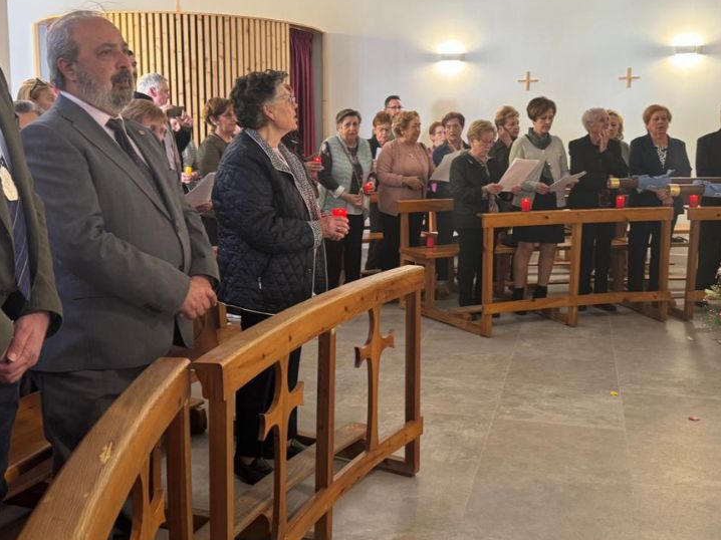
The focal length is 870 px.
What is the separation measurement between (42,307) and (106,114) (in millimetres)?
632

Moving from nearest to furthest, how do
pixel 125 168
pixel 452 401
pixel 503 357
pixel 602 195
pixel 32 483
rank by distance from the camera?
pixel 125 168 → pixel 32 483 → pixel 452 401 → pixel 503 357 → pixel 602 195

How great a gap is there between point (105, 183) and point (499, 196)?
3.99m

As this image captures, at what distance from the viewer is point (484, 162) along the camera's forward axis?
5800 mm

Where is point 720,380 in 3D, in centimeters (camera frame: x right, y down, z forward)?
(183, 56, 438)

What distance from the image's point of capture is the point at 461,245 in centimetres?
581

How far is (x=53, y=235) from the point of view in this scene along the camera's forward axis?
83.5 inches

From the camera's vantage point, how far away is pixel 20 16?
33.6 feet

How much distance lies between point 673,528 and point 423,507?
81 centimetres

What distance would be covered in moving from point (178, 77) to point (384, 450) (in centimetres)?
735

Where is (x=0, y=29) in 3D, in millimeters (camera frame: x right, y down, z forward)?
(-2039, -1366, 4930)

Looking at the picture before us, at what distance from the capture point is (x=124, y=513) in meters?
2.24

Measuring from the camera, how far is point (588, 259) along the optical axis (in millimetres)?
5998

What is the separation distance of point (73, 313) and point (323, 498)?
2.90 ft

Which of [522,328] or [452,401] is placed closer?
[452,401]

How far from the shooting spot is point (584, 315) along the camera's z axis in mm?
5933

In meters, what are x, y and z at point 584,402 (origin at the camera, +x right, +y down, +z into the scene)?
(1.05, 0.62, 4.06)

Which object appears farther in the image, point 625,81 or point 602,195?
point 625,81

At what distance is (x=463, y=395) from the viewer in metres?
4.17

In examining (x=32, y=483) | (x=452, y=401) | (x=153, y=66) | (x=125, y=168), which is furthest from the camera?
(x=153, y=66)

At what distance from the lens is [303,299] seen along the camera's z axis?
10.3 ft

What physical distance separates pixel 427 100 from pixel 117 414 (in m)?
9.33
